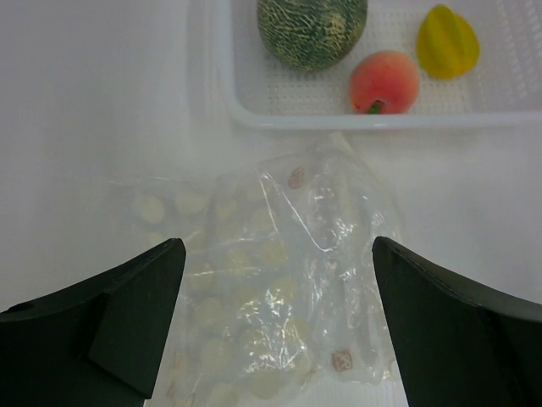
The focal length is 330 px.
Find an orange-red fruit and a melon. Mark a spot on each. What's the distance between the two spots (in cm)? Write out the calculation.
Orange-red fruit: pixel (384, 80), depth: about 34.3 cm
Melon: pixel (309, 34), depth: about 32.6 cm
Gap across the image: about 9.0 cm
Depth gap = 34.3 - 32.6 = 1.7 cm
Total distance = sqrt(gap across the image^2 + depth gap^2) = sqrt(9.0^2 + 1.7^2) = 9.2 cm
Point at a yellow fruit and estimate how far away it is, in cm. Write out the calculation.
Pixel: (446, 44)
Opposite edges: (420, 28), (474, 65)
Size in the image = sqrt((474 - 420)^2 + (65 - 28)^2) = 65 px
Physical size: about 8.1 cm
Depth = focal length * physical size / size in the image = 330 * 8.1 / 65 = 41.1 cm
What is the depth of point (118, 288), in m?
0.09
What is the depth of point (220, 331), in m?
0.34
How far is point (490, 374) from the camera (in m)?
0.07
